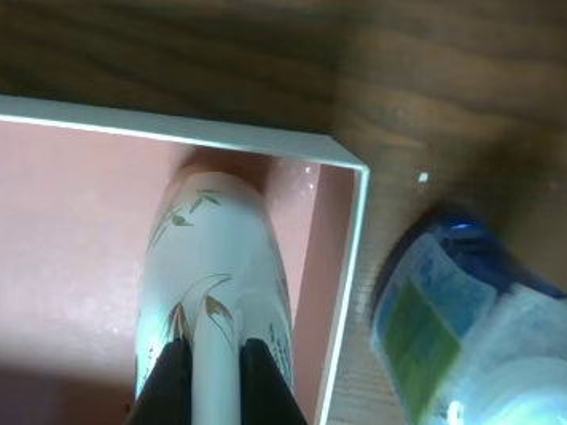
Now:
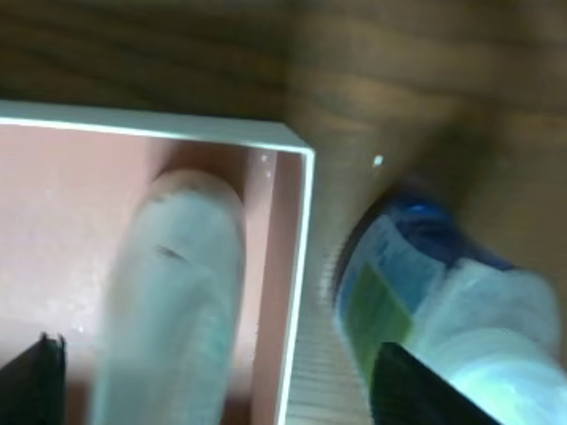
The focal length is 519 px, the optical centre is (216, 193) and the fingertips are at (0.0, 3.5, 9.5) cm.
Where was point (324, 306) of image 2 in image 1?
[361, 322]
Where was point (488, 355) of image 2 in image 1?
[543, 386]
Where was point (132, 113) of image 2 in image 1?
[180, 120]
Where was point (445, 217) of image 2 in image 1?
[488, 236]
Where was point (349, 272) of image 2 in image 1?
[389, 290]
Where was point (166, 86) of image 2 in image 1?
[214, 94]
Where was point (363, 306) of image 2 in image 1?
[404, 325]
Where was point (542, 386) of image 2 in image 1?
out of view
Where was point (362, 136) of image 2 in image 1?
[408, 151]
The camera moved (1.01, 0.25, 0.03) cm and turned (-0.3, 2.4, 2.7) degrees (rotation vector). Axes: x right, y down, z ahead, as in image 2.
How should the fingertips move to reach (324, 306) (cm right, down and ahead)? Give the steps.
In image 1: (361, 322)
Lens distortion: small
Without the rotation = (361, 322) rotated by (0.3, -2.4, -2.7) degrees = (343, 311)
Shift in x = 343 - 324 = 19 px
Pixels from centre = 343 - 216 = 127 px
Depth = (focal length × move right - pixels from centre × move ahead) / shift = (519 × 1.01 - 127 × 0.03) / 19 = (524.19 - 3.81) / 19 = 520.38 / 19 = 27.4 cm
Right of the camera = (x - centre x) × depth / focal length = (324 - 216) × 27.4 / 519 = 5.7 cm
Down from the camera = (y - centre y) × depth / focal length = (306 - 193) × 27.4 / 519 = 6.0 cm
Offset = (right, down, depth) - fingertips = (5.7, 6.0, 27.4) - (0.0, 3.5, 9.5) = (5.7, 2.5, 17.9) cm
Between the fingers? no
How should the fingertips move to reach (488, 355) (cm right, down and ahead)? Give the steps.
In image 1: (543, 386)
Lens distortion: small
Without the rotation = (543, 386) rotated by (0.3, -2.4, -2.7) degrees = (521, 363)
Shift in x = 521 - 488 = 33 px
Pixels from centre = 521 - 216 = 305 px
Depth = (focal length × move right - pixels from centre × move ahead) / shift = (519 × 1.01 - 305 × 0.03) / 33 = (524.19 - 9.15) / 33 = 515.04 / 33 = 15.6 cm
Right of the camera = (x - centre x) × depth / focal length = (488 - 216) × 15.6 / 519 = 8.2 cm
Down from the camera = (y - centre y) × depth / focal length = (355 - 193) × 15.6 / 519 = 4.9 cm
Offset = (right, down, depth) - fingertips = (8.2, 4.9, 15.6) - (0.0, 3.5, 9.5) = (8.2, 1.4, 6.1) cm
Between the fingers? no
